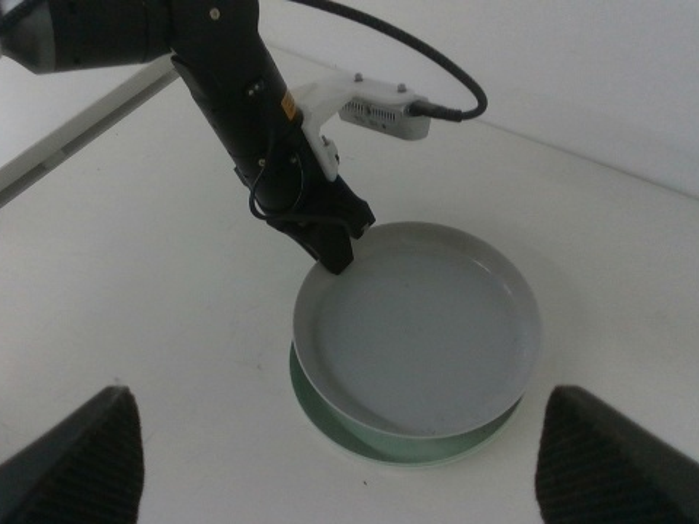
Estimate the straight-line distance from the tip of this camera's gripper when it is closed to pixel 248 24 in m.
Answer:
0.302

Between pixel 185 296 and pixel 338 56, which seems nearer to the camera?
pixel 185 296

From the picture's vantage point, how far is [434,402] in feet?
1.586

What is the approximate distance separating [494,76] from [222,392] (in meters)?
0.396

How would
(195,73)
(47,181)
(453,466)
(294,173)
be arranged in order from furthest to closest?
(47,181) → (453,466) → (294,173) → (195,73)

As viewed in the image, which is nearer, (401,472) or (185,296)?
(401,472)

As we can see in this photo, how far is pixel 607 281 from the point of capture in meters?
0.560

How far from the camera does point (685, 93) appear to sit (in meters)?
0.541

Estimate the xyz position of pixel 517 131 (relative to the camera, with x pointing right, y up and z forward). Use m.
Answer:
(0.170, 0.132, 0.682)

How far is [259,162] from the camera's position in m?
0.425

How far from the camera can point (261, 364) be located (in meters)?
0.542

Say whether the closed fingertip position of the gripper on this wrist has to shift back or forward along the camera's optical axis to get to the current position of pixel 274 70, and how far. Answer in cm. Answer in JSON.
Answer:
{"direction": "forward", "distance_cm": 28.0}

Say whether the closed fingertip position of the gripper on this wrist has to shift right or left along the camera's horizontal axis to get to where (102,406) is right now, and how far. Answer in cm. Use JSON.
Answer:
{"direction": "left", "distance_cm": 3.8}

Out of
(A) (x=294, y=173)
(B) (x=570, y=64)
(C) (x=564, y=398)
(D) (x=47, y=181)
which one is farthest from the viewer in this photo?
(D) (x=47, y=181)

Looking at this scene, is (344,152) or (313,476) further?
(344,152)

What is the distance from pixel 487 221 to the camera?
61.4cm

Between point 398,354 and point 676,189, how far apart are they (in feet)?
0.998

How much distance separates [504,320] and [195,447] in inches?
10.13

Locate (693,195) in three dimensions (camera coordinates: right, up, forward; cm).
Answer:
(30.1, 5.8, 60.3)

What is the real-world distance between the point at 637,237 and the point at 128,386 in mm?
450

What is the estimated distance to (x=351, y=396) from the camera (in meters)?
0.492

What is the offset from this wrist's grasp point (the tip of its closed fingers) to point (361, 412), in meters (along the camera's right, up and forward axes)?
(0.010, -0.078, 0.362)

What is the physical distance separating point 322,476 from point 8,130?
1.975 feet

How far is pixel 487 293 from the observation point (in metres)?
0.534

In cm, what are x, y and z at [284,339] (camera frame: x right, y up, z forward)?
(-5.5, -6.6, 55.4)

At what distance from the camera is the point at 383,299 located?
0.539m

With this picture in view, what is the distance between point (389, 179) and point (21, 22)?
1.325ft
